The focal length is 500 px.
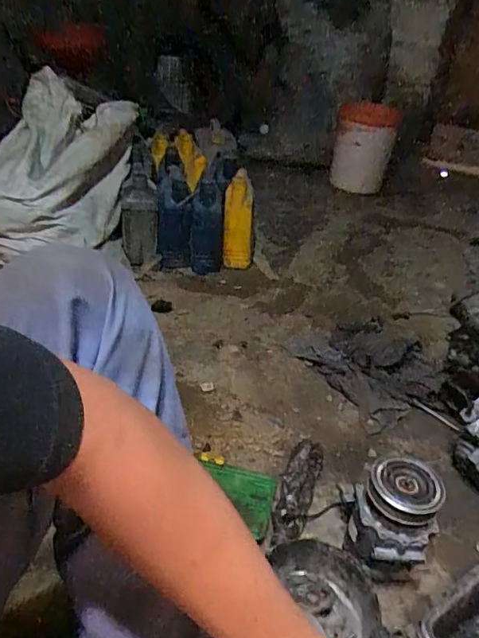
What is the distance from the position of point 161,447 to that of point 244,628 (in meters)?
0.142

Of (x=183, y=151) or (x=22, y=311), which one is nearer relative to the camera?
(x=22, y=311)

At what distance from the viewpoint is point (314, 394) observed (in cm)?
118.2

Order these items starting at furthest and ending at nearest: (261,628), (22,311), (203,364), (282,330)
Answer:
(282,330) > (203,364) > (22,311) > (261,628)

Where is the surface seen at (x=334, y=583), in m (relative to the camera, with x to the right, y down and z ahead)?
(0.153, 0.428, 0.771)

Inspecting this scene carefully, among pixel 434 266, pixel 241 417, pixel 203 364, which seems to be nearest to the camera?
pixel 241 417

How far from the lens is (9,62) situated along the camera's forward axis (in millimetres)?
1270

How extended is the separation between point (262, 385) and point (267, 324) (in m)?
0.268

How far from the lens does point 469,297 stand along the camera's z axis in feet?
4.975

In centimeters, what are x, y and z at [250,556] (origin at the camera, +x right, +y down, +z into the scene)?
(0.7, 16.5, 33.4)

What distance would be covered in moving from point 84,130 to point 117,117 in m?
0.163

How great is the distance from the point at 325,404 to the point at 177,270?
72.8cm

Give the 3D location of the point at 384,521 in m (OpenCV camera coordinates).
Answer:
(0.224, 0.313, 0.745)

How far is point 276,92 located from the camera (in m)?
1.661

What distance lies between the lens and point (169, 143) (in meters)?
1.658

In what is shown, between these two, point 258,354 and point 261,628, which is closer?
point 261,628

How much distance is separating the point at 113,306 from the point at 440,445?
91.7 cm

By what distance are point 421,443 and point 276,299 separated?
61.2 cm

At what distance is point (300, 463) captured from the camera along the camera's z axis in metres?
0.925

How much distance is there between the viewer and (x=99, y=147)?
155.0 centimetres

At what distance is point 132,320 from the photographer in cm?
39.9

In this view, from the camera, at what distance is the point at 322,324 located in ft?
4.690

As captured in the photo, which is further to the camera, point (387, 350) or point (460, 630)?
point (387, 350)
